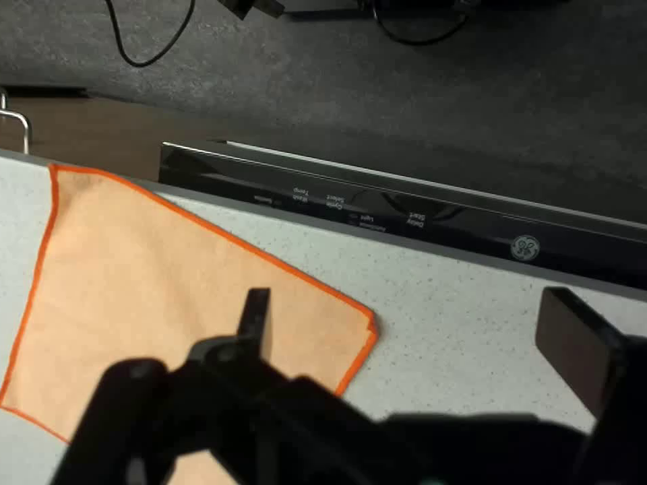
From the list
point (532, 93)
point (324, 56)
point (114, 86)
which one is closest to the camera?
point (532, 93)

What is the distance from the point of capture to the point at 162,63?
127.2 cm

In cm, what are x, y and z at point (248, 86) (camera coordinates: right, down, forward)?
(-18.9, -39.1, 123.4)

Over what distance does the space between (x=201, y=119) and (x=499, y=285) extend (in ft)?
3.34

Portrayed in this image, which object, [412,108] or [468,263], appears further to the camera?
[412,108]

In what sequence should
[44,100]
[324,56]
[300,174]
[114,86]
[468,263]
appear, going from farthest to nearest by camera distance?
[114,86] > [324,56] > [44,100] > [300,174] > [468,263]

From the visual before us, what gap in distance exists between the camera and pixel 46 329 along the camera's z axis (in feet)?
1.43

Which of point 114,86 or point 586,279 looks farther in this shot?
point 114,86

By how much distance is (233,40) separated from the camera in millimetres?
1215

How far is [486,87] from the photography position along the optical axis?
43.64 inches

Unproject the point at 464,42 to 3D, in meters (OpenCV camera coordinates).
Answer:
(0.308, -0.438, 1.095)

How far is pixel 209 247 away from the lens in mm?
377

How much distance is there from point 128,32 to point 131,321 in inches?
43.74

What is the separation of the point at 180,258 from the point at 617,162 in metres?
1.04

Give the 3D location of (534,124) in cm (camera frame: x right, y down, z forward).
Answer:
(46.2, -26.0, 110.6)

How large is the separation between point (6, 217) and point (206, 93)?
0.92m

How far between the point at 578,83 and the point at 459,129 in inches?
9.95

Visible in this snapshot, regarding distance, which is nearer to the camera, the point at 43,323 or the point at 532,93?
the point at 43,323

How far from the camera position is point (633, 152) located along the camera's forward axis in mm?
1081

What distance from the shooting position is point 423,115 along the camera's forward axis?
1.15 metres

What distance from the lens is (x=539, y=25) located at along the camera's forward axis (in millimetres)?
1054

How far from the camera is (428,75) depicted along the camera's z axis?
1.13 m

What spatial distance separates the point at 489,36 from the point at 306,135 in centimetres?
46.3
